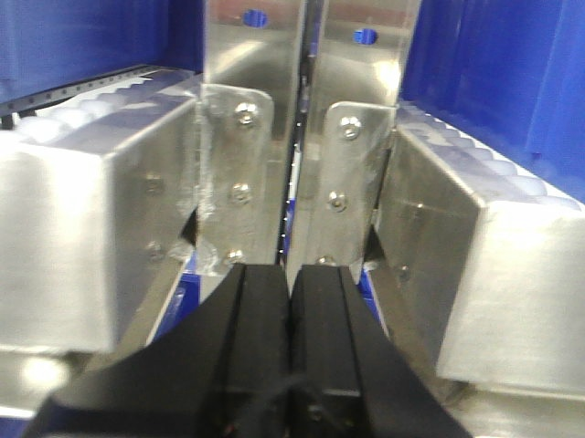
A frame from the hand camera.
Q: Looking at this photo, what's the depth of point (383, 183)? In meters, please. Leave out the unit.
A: 0.262
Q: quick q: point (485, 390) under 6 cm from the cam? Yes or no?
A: no
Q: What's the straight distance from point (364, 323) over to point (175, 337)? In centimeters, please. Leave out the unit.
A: 3.3
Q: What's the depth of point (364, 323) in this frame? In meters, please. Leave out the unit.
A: 0.082
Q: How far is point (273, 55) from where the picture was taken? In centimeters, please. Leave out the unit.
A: 23.7
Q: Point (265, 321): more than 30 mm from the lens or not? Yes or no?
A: yes
